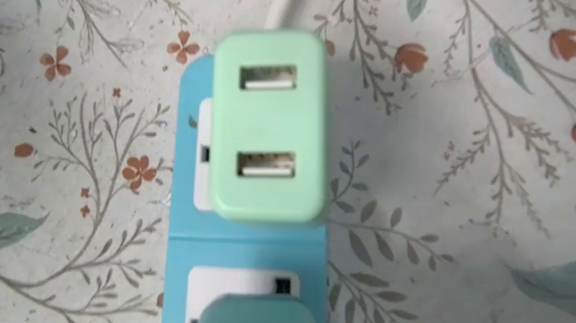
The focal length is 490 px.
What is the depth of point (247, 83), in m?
0.109
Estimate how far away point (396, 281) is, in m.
0.166
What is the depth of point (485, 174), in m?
0.169
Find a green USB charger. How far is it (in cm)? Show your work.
Pixel: (267, 152)
Edges: (267, 31), (267, 221)
Apparent span = 221 − 31 = 190 px
Actual span ≈ 3.9 cm
Depth = focal length × actual span / apparent span = 490 × 3.9 / 190 = 10.1 cm
